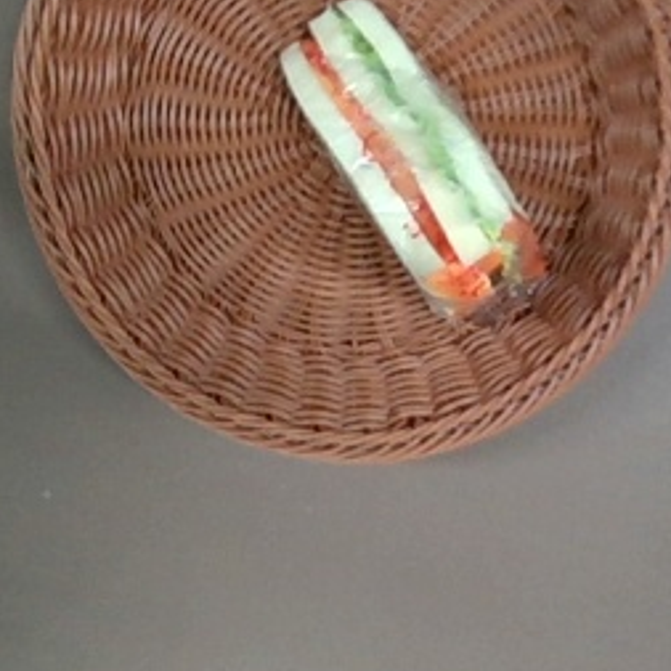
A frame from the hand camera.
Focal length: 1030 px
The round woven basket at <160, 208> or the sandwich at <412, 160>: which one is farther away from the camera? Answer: The round woven basket
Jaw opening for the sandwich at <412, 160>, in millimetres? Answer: 50 millimetres
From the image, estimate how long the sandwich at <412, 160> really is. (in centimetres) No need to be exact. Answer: 16 centimetres
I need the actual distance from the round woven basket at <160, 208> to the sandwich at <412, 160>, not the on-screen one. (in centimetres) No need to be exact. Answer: 16 centimetres
